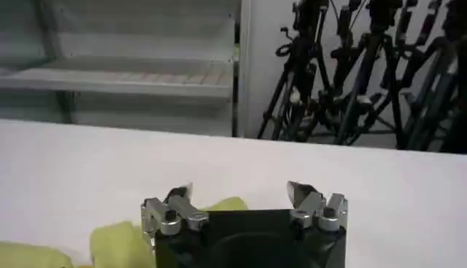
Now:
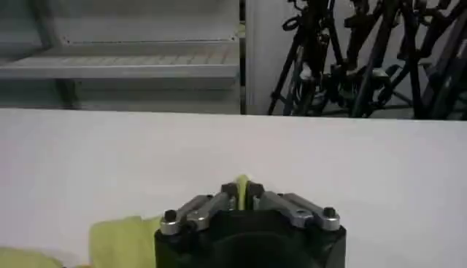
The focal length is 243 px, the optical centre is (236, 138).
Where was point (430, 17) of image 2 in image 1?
[410, 53]
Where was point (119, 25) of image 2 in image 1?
[122, 42]
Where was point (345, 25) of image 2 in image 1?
[332, 56]
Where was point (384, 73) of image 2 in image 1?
[368, 100]
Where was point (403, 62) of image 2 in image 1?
[386, 91]
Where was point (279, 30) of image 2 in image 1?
[272, 55]
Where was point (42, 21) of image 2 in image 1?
[49, 34]
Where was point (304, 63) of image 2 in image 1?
[294, 88]
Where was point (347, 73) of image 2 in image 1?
[334, 98]
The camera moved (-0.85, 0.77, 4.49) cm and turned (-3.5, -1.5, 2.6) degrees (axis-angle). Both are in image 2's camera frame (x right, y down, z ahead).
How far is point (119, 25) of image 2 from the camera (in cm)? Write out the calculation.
Same point in image 1: (122, 42)
Lens distortion: small
Corrected for the turn = (122, 42) rotated by (3.5, 1.5, -2.6) degrees = (122, 31)
Parallax in y = 31 - 25 = 6 px, too small to triangulate
Depth by eye ~ 109.4 cm
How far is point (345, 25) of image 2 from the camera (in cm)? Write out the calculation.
Same point in image 1: (332, 56)
Lens distortion: small
Corrected for the turn = (332, 56) rotated by (3.5, 1.5, -2.6) degrees = (338, 33)
Parallax in y = 33 - 25 = 8 px, too small to triangulate
Depth by eye ~ 78.6 cm
